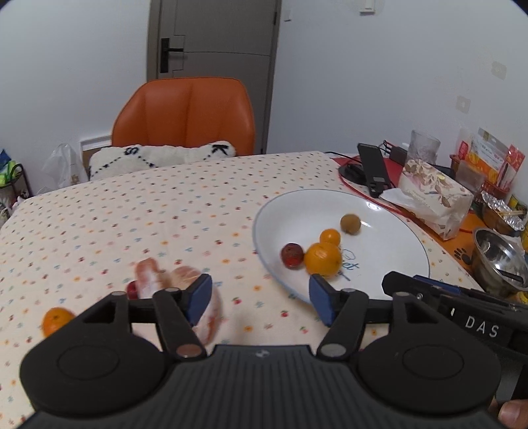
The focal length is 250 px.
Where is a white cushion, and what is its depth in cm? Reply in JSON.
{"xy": [158, 158], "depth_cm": 65.1}
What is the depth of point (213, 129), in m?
0.71
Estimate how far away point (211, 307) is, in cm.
19.7
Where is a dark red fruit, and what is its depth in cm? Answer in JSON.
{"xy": [292, 256], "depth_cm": 24.6}
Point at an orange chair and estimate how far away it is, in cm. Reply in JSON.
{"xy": [185, 112], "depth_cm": 71.8}
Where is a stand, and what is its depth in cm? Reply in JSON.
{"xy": [373, 168], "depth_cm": 43.9}
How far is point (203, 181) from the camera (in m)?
0.41
